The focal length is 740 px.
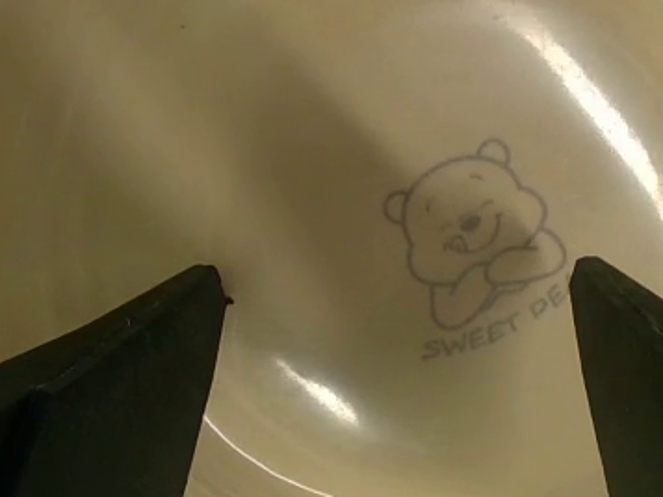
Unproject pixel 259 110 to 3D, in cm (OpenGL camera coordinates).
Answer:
(-1.5, 2.9, -15.6)

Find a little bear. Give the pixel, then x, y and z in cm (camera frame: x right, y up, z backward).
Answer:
(472, 217), at (3.3, 0.7, -16.9)

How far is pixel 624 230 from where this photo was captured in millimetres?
174

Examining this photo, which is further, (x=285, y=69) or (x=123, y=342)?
(x=285, y=69)

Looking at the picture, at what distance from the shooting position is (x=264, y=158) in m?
0.16

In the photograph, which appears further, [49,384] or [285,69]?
[285,69]

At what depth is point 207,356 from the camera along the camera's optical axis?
14.4 centimetres

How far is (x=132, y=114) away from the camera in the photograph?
0.484ft

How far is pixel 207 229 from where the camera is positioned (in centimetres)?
16.2

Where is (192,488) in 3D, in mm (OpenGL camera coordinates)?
(-30, -53, -173)

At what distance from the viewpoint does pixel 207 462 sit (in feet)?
0.57

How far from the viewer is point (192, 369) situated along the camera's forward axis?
135mm

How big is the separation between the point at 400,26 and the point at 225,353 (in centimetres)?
8.2

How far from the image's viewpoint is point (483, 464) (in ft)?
0.61

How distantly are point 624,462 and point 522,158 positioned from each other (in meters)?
0.08

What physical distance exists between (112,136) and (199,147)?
1.7cm

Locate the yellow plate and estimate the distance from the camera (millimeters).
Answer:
(437, 10), 153 millimeters

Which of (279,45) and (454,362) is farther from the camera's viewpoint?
(454,362)
